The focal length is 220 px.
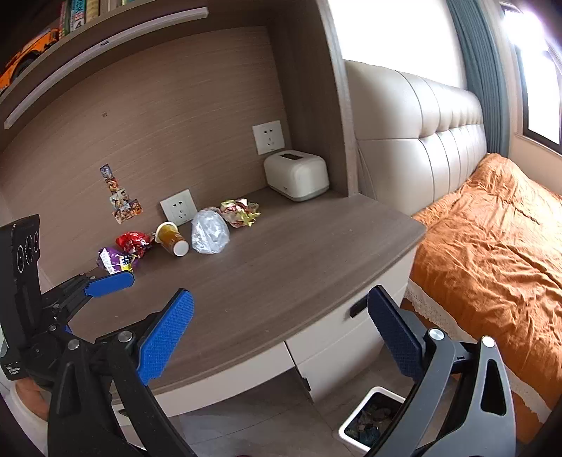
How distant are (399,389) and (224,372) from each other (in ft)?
2.885

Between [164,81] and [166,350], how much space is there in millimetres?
563

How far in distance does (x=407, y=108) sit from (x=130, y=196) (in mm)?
883

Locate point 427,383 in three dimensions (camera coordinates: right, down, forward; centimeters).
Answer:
(4.5, 4.7, 4.2)

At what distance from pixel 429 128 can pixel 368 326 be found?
0.763m

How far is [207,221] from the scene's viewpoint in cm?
39.5

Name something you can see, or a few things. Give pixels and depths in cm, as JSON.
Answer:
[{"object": "cup", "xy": [172, 239], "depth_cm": 41.8}]

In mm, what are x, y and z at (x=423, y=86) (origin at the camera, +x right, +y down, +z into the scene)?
(584, -588, 579)

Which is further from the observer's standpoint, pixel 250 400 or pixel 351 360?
pixel 250 400

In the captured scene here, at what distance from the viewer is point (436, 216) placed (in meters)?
0.675

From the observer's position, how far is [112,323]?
286 mm

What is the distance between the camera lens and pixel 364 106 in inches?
21.28

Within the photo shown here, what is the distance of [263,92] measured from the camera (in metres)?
0.505

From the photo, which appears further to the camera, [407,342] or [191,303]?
[191,303]

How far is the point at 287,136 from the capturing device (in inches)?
23.41

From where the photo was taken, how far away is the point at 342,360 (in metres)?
0.481

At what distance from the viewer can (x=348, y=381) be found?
0.698m

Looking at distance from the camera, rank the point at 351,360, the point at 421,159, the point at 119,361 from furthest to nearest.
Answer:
the point at 421,159, the point at 351,360, the point at 119,361
